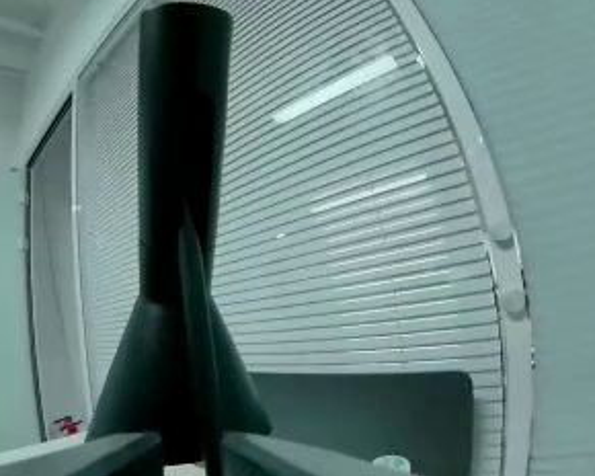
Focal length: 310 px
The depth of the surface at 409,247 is 49.7 cm.
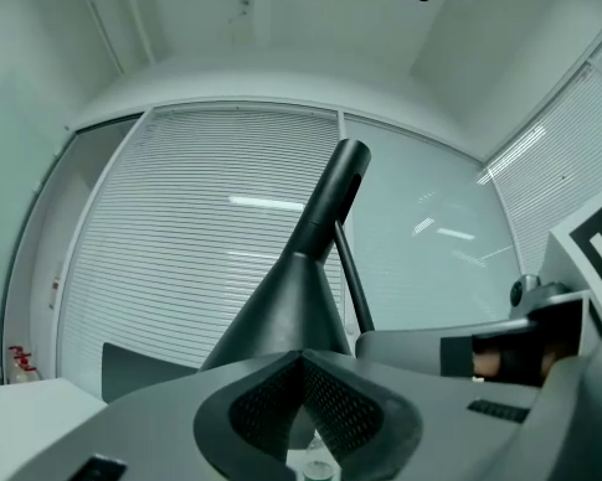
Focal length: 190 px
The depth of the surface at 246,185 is 75.7 cm.
